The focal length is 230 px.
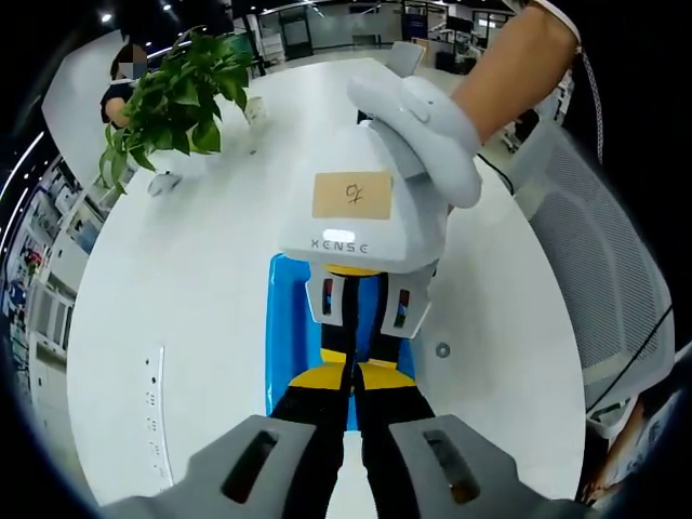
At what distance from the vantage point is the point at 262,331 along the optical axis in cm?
23.8

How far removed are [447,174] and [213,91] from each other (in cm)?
48.3

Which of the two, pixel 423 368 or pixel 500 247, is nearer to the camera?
pixel 423 368

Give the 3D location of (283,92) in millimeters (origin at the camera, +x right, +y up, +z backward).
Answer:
(-271, 677, -709)

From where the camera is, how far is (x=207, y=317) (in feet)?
0.82

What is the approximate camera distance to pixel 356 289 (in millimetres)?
161

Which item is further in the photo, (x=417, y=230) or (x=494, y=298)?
(x=494, y=298)

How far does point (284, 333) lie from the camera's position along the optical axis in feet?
0.70

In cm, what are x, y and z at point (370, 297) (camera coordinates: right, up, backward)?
(2.1, -4.1, -24.7)

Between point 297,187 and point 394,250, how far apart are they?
0.04 m

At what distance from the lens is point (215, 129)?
0.32 meters

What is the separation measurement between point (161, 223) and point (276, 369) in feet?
1.43

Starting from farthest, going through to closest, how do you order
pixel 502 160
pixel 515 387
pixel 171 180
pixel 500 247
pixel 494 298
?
pixel 502 160
pixel 171 180
pixel 500 247
pixel 494 298
pixel 515 387

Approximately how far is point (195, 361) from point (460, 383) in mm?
309

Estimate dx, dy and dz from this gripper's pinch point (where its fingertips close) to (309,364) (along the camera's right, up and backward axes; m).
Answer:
(-0.046, -0.048, -0.098)

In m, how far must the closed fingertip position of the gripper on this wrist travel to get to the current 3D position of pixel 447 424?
0.07

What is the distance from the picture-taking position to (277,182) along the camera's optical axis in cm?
37.3

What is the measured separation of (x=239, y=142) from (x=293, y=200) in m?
0.57

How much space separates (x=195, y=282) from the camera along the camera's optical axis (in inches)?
11.01

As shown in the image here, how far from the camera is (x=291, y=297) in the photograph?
0.25 m

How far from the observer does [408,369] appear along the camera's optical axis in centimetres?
16.9

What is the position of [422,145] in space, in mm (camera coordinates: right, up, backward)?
(21, 35, -60)

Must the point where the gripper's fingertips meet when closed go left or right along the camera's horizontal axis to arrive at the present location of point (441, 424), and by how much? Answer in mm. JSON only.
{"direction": "right", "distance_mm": 23}

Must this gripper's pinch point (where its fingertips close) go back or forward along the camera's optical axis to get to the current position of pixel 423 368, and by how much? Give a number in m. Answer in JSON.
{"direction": "forward", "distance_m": 0.088}

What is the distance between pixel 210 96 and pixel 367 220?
0.46 meters

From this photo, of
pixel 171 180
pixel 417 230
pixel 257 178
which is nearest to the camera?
pixel 417 230

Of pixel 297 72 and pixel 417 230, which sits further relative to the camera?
pixel 297 72
